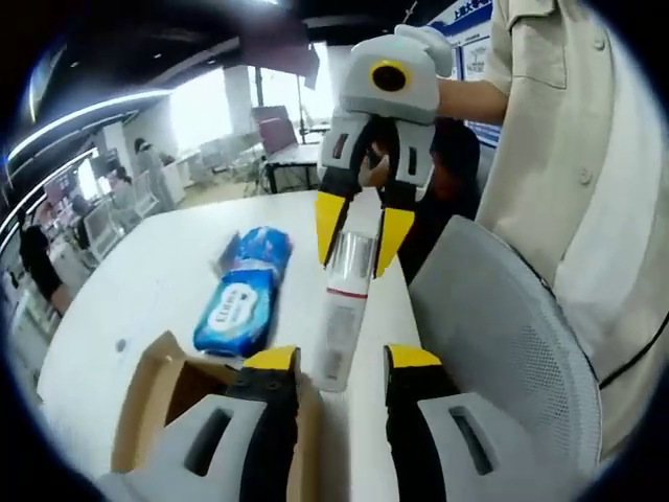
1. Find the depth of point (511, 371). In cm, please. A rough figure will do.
17 centimeters
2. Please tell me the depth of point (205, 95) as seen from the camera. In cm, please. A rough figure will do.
335 centimeters
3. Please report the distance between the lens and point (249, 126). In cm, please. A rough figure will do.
393 centimeters
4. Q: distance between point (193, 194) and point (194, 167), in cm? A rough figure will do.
74 centimeters
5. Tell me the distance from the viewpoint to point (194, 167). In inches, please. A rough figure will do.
147 inches
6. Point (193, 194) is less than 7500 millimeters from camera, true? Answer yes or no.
Yes
